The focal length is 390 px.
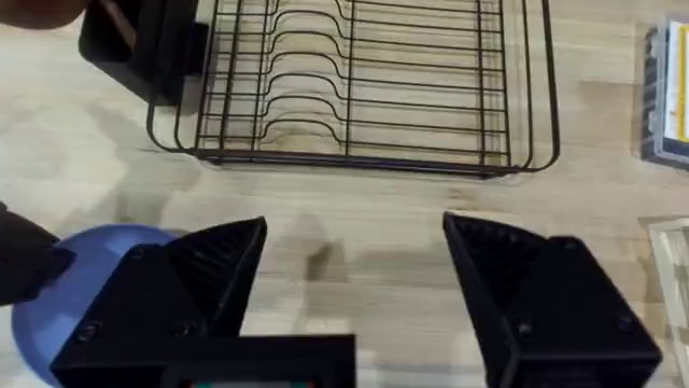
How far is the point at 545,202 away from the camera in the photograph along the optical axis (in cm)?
46.9

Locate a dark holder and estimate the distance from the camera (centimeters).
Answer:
[141, 43], 36.0 centimeters

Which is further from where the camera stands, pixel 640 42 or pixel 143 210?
pixel 640 42

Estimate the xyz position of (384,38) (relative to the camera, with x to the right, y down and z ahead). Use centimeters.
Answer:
(4.6, -19.5, 51.0)

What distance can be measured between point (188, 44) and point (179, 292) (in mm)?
398

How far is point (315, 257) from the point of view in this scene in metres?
0.444

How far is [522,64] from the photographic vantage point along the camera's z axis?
510 mm

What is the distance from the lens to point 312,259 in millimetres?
444

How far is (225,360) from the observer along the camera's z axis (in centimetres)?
10.2

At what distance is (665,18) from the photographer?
51.7 centimetres

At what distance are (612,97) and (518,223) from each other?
0.214 metres

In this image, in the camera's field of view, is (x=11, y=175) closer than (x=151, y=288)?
No

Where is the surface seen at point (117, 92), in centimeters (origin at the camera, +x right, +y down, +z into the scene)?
(-28.2, -11.7, 47.9)

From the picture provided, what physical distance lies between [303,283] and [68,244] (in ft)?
0.742

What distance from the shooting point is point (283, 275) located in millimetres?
439

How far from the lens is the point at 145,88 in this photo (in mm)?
405

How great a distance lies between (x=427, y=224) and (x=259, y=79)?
0.888 ft

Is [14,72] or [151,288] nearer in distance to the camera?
[151,288]
